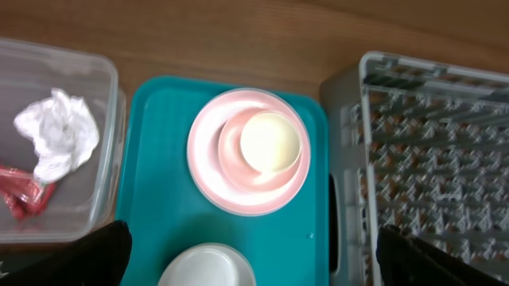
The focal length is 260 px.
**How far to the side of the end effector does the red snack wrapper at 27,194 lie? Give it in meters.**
0.262 meters left, more or less.

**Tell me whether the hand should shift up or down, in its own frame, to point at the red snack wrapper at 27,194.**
Move the gripper down.

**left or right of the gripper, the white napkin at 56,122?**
That's left.

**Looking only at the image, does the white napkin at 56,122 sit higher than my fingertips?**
Yes.

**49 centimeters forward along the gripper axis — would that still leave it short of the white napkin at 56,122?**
No

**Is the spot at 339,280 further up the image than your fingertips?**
No.

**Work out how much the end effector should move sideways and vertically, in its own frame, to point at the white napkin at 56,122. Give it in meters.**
The gripper should go 0.229 meters left and 0.036 meters down.

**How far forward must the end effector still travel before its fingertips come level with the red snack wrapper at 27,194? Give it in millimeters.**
167 millimeters forward.

